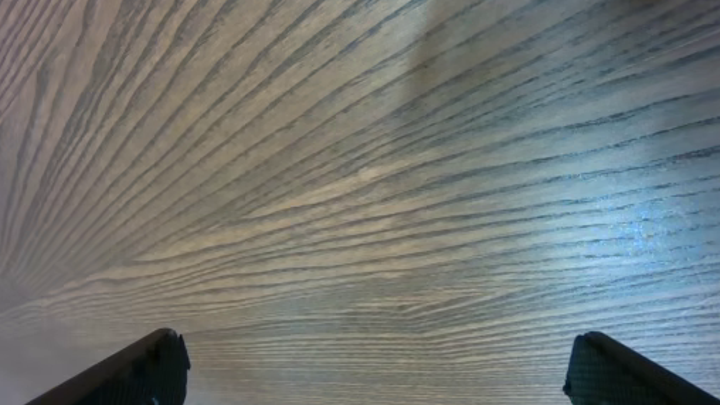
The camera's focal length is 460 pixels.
Prompt: Depth check: which is nearer the camera, the spot at (424, 225) or the spot at (355, 6)?
Response: The spot at (355, 6)

Prompt: what is distance of the spot at (357, 106) to the camera
Answer in inches.
Response: Approx. 7 inches

Prompt: How far would I have to move to get from the spot at (587, 142) to the spot at (342, 257) in a straight line in inches?
Response: Approx. 5 inches

Prompt: For this image, determine the depth of the spot at (356, 113). Answer in inches.
Response: Approx. 7 inches

